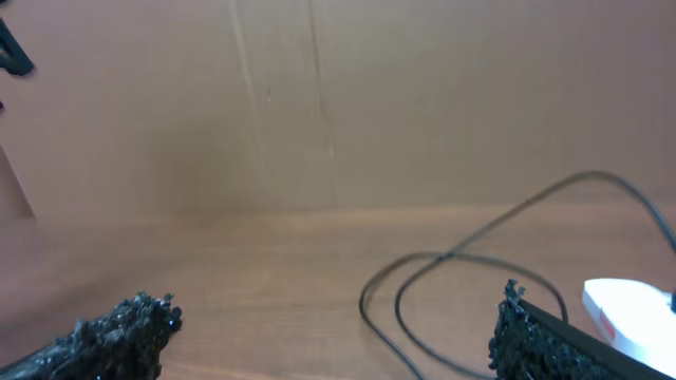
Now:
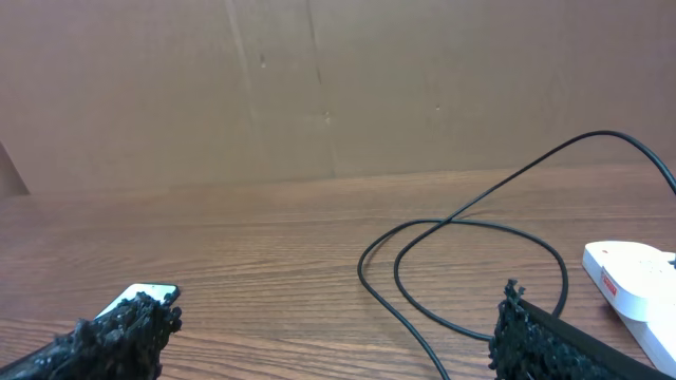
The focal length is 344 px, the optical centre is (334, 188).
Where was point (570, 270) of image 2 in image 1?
[570, 308]
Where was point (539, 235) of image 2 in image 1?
[539, 272]
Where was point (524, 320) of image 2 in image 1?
on the gripper
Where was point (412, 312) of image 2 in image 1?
[414, 350]
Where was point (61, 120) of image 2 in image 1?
[71, 147]
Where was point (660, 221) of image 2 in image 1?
[659, 260]
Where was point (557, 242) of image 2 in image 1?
[556, 279]
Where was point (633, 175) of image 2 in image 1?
[630, 213]
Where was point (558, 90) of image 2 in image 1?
[554, 129]
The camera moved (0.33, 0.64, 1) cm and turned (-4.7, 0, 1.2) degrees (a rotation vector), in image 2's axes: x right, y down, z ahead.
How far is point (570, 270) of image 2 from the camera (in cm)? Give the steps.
In image 1: (570, 308)
Lens distortion: small
With the camera's turn undone = (570, 308) rotated by (4.7, 0, -1.2) degrees = (566, 272)
Disparity in x = 566 - 570 = -4 px, too small to triangulate
Depth: about 34.6 cm
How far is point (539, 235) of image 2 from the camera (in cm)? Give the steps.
In image 1: (539, 272)
Lens distortion: small
With the camera's turn undone = (539, 272) rotated by (4.7, 0, -1.2) degrees = (537, 238)
Disparity in y = 238 - 235 = 3 px, too small to triangulate
Depth: about 40.4 cm
